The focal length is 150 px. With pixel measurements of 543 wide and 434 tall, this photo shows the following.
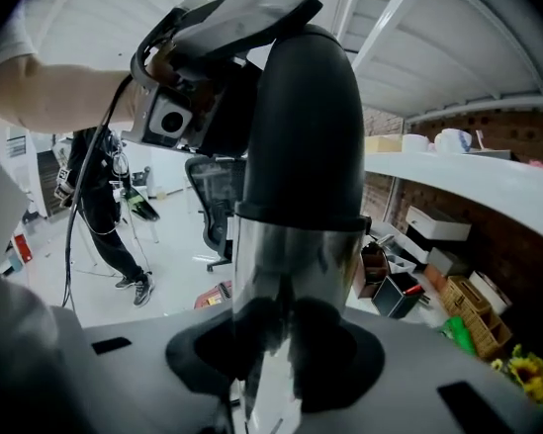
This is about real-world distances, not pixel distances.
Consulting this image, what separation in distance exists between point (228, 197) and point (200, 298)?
564mm

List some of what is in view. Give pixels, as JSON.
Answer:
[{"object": "chrome wand tube", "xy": [288, 265]}]

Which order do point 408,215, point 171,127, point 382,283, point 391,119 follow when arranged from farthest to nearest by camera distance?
point 391,119, point 408,215, point 382,283, point 171,127

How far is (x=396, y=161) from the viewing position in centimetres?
24.6

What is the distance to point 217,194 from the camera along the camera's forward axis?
864mm

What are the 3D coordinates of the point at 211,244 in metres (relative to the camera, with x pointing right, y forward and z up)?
(-0.425, 1.001, -0.191)

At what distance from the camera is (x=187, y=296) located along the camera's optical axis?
3.390ft

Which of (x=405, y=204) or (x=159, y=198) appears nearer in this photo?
(x=405, y=204)

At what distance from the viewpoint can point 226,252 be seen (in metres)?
0.97

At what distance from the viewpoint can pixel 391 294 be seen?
29.7cm

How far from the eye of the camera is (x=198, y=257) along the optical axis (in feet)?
4.97

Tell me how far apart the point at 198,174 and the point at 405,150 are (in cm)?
93.5

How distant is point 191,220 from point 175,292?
5.243ft

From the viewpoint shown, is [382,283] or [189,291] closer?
[382,283]

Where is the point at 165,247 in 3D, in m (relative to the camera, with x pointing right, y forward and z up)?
(-1.346, 1.657, -0.372)

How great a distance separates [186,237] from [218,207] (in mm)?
1340

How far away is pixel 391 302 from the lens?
28.9 cm

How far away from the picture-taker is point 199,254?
1.56 m
